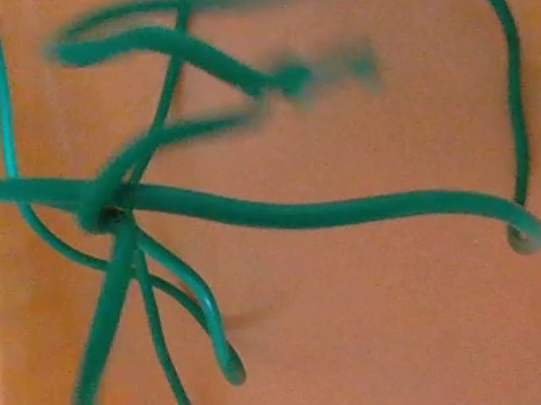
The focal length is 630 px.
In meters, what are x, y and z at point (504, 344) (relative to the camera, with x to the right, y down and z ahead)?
(0.057, 0.035, 0.151)

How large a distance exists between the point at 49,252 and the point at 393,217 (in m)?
0.098

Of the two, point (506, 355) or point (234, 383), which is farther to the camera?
point (234, 383)

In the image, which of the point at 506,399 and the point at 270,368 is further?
the point at 270,368

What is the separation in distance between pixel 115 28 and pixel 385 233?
0.300ft

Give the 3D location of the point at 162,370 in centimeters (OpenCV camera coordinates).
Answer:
(-3.2, 4.9, 18.4)

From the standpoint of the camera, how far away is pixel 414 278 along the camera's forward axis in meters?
0.157

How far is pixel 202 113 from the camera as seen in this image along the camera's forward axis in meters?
0.171

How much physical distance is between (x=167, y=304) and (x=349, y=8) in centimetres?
9.5

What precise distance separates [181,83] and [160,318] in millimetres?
67

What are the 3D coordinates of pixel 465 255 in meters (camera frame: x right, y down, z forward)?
(0.047, 0.013, 0.152)

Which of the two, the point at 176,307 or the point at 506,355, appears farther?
the point at 176,307

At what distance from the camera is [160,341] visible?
0.183 m

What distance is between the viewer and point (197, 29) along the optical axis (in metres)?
0.168

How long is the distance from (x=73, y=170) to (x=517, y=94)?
0.122 meters

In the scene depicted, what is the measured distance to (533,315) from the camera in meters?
0.147

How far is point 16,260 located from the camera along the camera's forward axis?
6.76 inches

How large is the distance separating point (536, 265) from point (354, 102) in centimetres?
5.9

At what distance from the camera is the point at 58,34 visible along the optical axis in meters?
0.180

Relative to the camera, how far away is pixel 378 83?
0.507ft

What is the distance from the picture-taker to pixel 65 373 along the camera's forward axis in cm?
17.7
